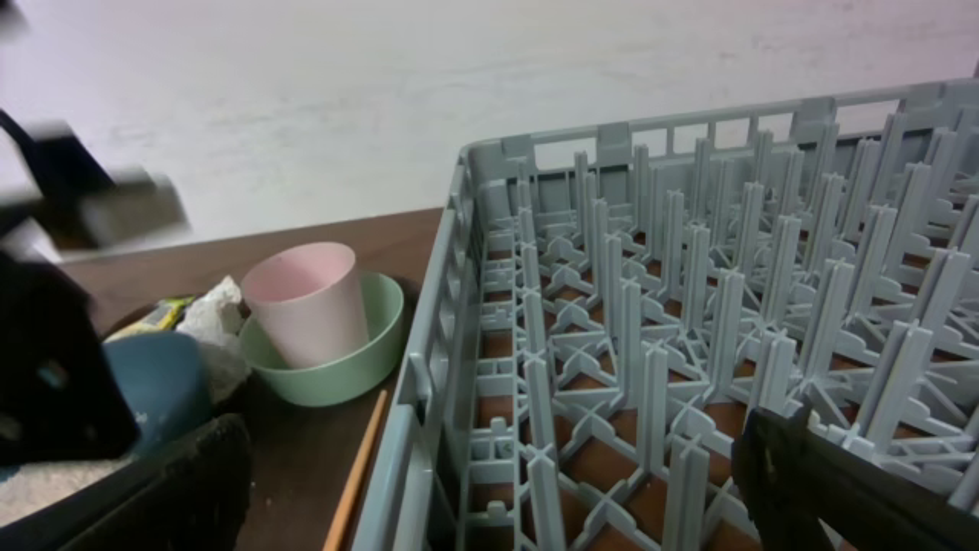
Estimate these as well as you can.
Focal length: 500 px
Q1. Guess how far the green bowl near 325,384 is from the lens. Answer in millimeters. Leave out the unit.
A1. 316

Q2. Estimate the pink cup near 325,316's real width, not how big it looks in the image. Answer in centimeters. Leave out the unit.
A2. 6.5

